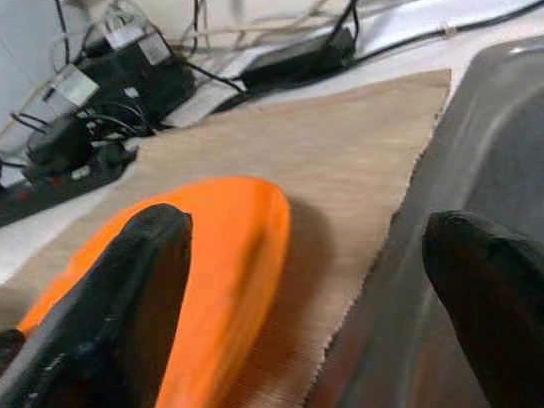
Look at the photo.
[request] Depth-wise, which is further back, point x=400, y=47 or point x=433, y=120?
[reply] Point x=400, y=47 sits farther back.
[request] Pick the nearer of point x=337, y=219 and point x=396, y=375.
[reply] Point x=396, y=375 sits closer.
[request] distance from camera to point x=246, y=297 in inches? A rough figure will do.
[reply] It's roughly 6 inches from the lens.
